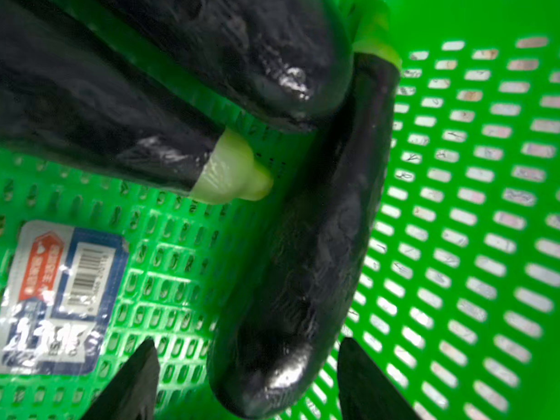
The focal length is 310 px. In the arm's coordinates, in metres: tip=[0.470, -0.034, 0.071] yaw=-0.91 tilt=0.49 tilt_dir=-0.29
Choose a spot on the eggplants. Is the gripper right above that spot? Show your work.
Eggplants: pixel (313, 247)
Where the gripper would land: (205, 284)
Gap right in the picture ≈ 0.028 m
Gap up in the picture ≈ 0.025 m
Picture right, in the arm's axes = (cos(yaw), sin(yaw)) = (cos(-0.91), sin(-0.91)) = (0.614, -0.790)
Picture up, in the arm's axes = (-sin(yaw), cos(yaw)) = (0.790, 0.614)
Move = gap right × picture right + gap up × picture up = 0.028 × (0.614, -0.790) + 0.025 × (0.790, 0.614) = (0.037, -0.007) m
Target = tip + move = (0.470, -0.034) + (0.037, -0.007) = (0.507, -0.041) m
Distance to move = √(0.037² + (-0.007)²) = 0.038 m
Lined up (within 0.02 m)? 0.038 ≥ 0.02, so no
